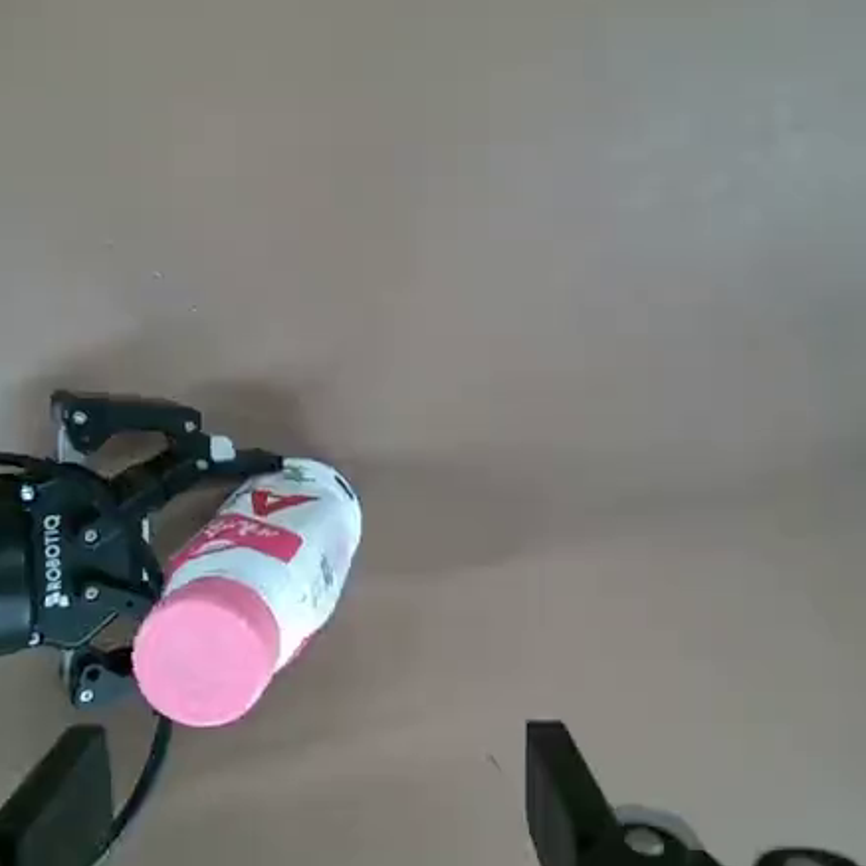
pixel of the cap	201,660
